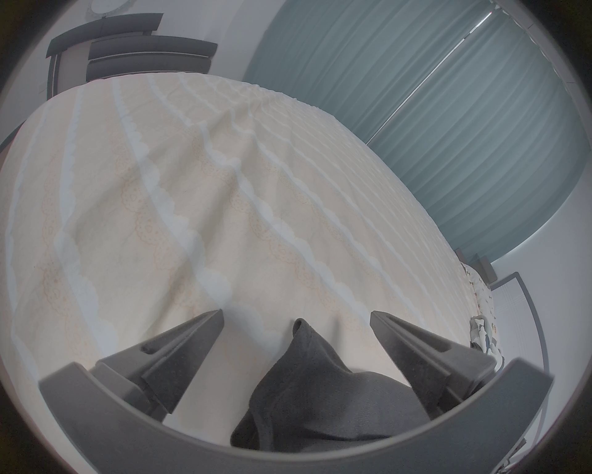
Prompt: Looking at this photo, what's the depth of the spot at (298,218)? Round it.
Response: 17 centimetres

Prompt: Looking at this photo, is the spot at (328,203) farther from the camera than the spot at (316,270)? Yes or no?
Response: yes

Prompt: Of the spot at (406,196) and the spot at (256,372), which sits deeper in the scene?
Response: the spot at (406,196)

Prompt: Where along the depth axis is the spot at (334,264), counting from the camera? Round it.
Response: 16 centimetres

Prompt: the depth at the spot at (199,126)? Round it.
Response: 14 centimetres

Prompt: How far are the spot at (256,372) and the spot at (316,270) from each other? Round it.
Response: 9 centimetres

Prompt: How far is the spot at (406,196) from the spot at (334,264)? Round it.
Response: 72 centimetres

